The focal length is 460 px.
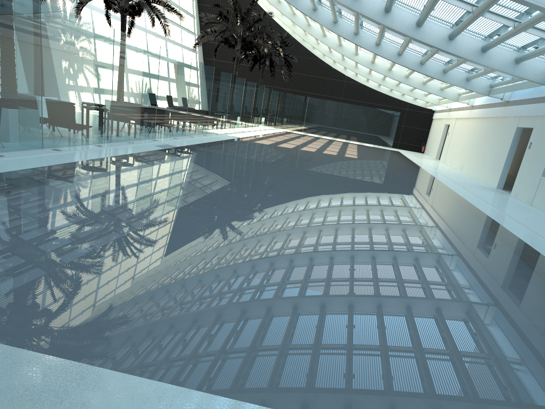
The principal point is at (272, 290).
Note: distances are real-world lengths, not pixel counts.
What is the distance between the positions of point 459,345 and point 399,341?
54 centimetres

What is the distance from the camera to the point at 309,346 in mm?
3428

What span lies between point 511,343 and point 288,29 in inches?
1457

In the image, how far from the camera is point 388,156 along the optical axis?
2625 centimetres

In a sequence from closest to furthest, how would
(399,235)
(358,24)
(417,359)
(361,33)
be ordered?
(417,359)
(399,235)
(358,24)
(361,33)

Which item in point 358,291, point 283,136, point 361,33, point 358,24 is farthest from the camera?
point 283,136

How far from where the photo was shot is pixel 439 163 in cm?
2779

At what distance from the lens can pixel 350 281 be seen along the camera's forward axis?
4938mm

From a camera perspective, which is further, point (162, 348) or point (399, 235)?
point (399, 235)

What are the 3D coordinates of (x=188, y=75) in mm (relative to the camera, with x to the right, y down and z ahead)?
(-2979, -7608, 16388)

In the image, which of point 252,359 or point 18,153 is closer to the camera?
point 252,359

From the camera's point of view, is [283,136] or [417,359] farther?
[283,136]

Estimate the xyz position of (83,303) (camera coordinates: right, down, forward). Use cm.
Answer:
(-142, 9, 349)

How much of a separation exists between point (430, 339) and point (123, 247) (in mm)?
3130

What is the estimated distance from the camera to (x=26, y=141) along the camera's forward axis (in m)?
8.96

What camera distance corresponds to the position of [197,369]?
9.51 ft

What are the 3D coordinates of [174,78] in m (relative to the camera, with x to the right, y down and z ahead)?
(-3.23, -7.00, 15.26)

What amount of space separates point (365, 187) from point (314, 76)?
91.6ft

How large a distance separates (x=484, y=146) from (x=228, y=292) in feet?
66.7

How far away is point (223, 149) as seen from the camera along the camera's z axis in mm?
15585

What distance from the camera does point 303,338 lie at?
3.53 meters

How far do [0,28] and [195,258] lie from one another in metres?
6.23

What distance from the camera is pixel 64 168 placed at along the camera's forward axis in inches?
324
